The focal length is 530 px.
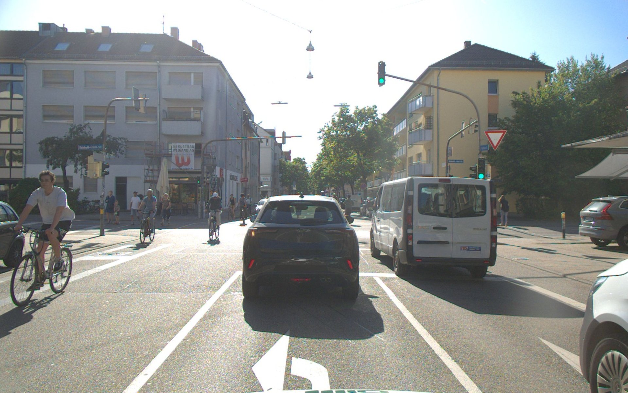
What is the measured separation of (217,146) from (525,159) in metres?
24.5

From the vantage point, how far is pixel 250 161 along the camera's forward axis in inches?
2817

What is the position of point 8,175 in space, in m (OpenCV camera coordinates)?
(-26.13, -1.42, 44.45)

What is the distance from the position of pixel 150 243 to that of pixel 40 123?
32932 mm

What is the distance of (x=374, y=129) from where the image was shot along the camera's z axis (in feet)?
168

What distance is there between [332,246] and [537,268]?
727 centimetres

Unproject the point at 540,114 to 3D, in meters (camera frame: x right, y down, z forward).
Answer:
(15.81, -5.34, 37.78)

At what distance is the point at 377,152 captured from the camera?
5165 centimetres

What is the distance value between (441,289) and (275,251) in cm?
342

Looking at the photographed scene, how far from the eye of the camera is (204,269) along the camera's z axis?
11291mm

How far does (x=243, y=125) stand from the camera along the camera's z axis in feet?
209

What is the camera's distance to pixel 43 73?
44.4 m

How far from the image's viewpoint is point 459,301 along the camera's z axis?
8.04m

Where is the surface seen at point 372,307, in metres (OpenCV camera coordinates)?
(0.76, 1.54, 7.49)

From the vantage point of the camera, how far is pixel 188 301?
7691 millimetres

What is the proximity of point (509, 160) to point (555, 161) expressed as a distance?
19.9ft

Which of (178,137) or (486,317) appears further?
(178,137)

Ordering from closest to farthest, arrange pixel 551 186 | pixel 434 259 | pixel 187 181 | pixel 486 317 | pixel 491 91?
1. pixel 486 317
2. pixel 434 259
3. pixel 551 186
4. pixel 187 181
5. pixel 491 91

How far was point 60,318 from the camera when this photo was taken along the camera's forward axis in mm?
6792

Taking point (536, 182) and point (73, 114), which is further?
point (73, 114)

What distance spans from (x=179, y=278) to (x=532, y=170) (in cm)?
3229

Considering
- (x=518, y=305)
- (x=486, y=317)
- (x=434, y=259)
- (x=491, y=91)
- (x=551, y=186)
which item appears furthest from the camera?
(x=491, y=91)

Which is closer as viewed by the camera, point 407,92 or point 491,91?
point 491,91
